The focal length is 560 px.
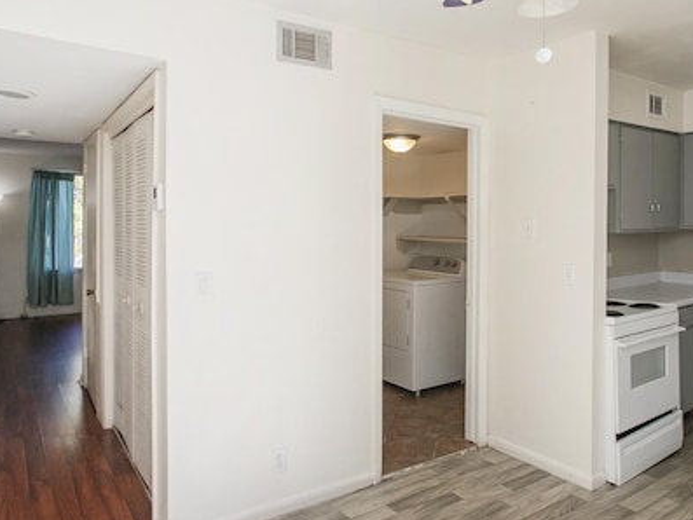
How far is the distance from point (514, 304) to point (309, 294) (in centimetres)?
126

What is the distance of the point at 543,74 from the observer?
3.00 metres

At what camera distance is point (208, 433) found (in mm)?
2578

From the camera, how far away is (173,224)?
8.00 feet

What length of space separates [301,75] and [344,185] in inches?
22.4

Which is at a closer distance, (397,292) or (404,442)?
(404,442)

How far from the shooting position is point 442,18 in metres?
2.62

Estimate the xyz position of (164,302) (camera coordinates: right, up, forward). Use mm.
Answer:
(-744, -172, 2466)

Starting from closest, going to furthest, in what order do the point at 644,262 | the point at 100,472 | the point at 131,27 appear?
1. the point at 131,27
2. the point at 100,472
3. the point at 644,262

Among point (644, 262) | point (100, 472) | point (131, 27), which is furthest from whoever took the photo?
point (644, 262)

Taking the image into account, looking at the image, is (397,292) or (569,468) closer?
(569,468)

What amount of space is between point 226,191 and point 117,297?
1.56 meters

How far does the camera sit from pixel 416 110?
10.0 ft

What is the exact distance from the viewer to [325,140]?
9.09 ft

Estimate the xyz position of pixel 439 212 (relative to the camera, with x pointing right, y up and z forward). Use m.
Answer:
(0.92, 0.47, 5.44)

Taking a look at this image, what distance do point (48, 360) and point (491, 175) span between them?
4899 mm

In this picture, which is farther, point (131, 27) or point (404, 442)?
point (404, 442)

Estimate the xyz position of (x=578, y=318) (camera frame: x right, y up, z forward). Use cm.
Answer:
(123, -31, 288)

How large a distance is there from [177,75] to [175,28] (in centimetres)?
19

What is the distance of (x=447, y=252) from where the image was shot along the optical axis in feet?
17.5

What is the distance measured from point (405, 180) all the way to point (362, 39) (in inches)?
104

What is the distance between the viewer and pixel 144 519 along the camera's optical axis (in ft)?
9.23

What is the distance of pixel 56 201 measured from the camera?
851 centimetres
